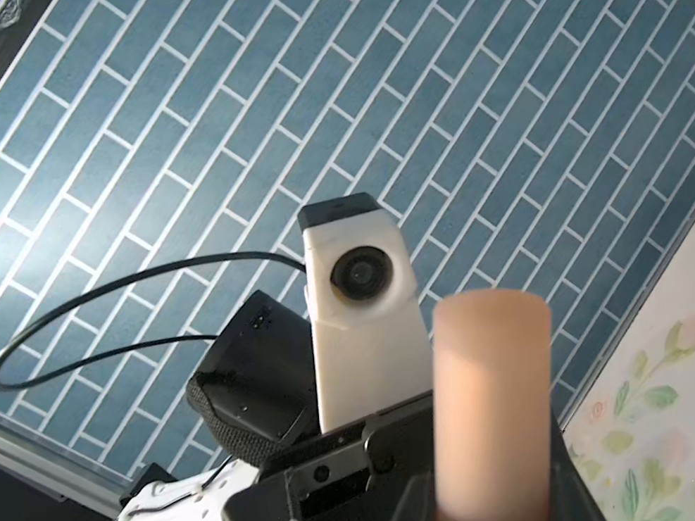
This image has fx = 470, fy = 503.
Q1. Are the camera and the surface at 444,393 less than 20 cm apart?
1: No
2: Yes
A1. 2: Yes

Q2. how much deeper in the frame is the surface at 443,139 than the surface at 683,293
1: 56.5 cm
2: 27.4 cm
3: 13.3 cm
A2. 3: 13.3 cm

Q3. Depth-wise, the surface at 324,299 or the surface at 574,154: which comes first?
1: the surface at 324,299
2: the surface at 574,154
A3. 1: the surface at 324,299

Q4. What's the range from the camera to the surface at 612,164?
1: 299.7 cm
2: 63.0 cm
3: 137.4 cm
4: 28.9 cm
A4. 2: 63.0 cm

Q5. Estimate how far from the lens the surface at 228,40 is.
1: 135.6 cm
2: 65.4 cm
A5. 2: 65.4 cm

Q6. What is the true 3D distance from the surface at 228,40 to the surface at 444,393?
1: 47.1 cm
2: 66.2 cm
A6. 2: 66.2 cm

